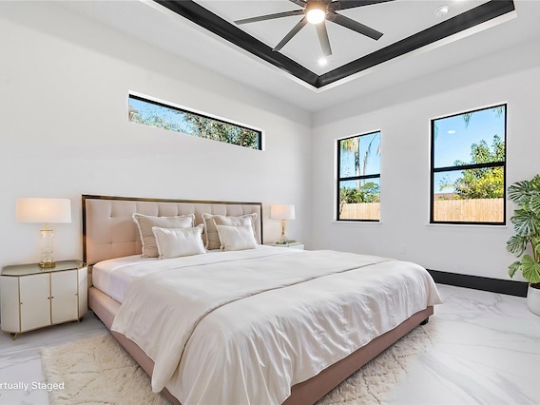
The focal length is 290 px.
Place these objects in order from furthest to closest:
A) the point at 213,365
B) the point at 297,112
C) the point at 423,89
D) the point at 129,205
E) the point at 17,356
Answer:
1. the point at 297,112
2. the point at 423,89
3. the point at 129,205
4. the point at 17,356
5. the point at 213,365

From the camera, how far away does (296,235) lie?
5523 mm

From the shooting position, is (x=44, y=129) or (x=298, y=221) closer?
(x=44, y=129)

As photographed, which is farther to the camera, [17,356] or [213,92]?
[213,92]

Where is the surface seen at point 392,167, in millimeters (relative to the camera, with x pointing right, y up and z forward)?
(2004, 567, 4617)

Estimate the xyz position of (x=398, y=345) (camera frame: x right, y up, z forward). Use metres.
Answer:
(1.03, -1.14, 2.24)

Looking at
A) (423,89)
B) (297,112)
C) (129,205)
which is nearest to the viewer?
(129,205)

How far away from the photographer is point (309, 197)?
580 centimetres

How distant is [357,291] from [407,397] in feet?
2.07

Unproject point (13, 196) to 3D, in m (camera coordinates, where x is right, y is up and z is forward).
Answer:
(-2.37, 0.06, 2.76)

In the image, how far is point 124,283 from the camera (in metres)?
2.35

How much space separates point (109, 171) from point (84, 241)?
0.81m

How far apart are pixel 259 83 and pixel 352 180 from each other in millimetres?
2381

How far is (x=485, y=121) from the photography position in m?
3.80

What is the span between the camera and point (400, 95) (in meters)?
4.50

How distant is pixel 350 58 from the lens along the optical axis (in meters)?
4.04

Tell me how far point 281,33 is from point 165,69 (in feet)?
5.10

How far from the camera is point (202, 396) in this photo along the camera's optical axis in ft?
3.72

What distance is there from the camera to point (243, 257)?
9.79 feet

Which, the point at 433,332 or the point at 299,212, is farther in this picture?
the point at 299,212

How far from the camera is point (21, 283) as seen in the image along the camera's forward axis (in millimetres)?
2421

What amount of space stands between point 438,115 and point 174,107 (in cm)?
378

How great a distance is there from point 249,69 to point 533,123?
12.1 feet
